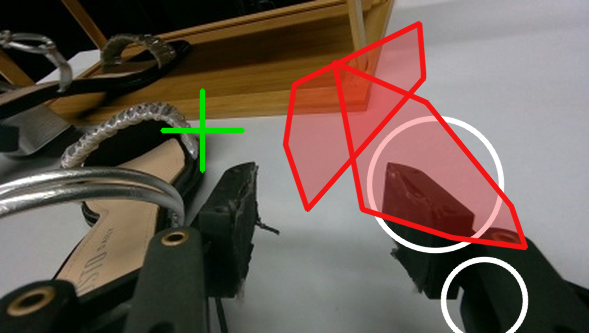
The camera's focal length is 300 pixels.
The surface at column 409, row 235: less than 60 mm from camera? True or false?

false

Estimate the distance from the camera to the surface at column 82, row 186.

roughly 93 mm

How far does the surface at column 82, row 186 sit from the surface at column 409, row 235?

roughly 98 mm

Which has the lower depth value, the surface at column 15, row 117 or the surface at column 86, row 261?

the surface at column 86, row 261

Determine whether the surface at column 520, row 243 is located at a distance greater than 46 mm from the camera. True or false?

true

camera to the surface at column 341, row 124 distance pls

roughly 205 mm

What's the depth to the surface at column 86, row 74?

roughly 457 mm

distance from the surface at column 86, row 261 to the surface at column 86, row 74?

roughly 450 mm

